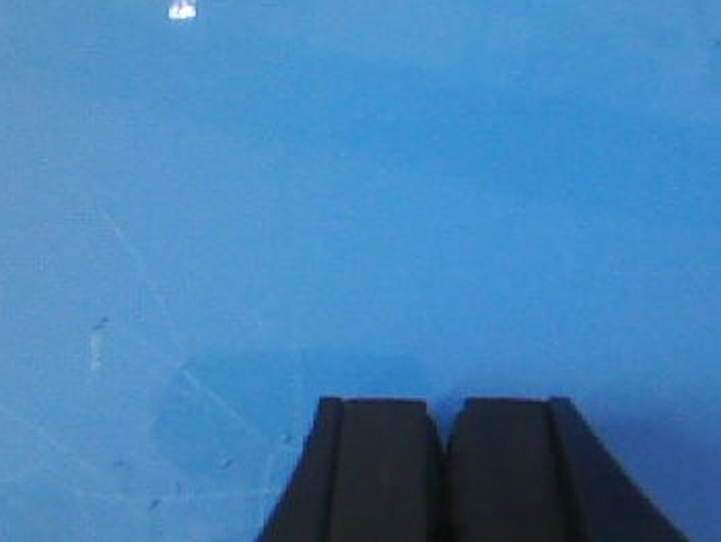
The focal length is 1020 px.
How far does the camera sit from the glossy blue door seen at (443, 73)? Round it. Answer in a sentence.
The estimated depth of the glossy blue door seen at (443, 73) from the camera is 13 cm.
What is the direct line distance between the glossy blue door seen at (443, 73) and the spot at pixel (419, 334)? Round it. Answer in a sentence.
From the glossy blue door seen at (443, 73) to the spot at pixel (419, 334) it is 3 cm.
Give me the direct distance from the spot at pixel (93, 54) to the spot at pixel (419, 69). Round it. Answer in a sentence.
Between the spot at pixel (93, 54) and the spot at pixel (419, 69), the distance is 4 cm.
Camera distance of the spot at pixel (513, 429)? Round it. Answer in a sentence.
The photo places the spot at pixel (513, 429) at a depth of 10 cm.
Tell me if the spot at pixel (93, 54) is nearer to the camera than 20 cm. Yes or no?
yes
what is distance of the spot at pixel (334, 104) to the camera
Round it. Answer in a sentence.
As far as I can tell, the spot at pixel (334, 104) is 13 cm from the camera.
